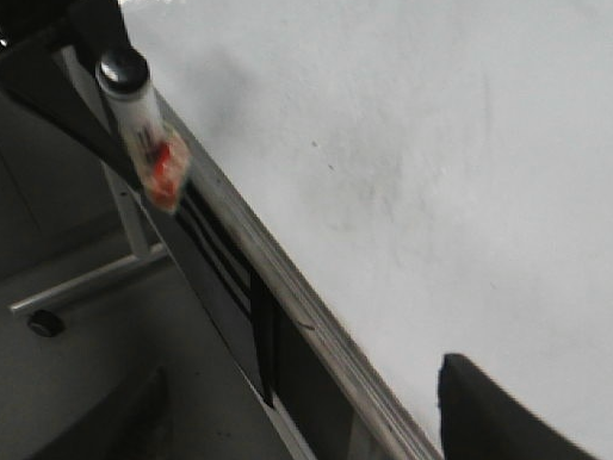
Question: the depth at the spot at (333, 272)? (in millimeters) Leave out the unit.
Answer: 301

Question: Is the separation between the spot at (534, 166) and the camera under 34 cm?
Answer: Yep

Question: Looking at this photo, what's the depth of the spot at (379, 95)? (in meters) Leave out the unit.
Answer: 0.300

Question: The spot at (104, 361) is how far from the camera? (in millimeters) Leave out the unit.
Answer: 1237

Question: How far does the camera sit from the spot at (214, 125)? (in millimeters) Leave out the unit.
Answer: 377

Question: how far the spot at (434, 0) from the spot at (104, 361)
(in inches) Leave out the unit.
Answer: 44.8

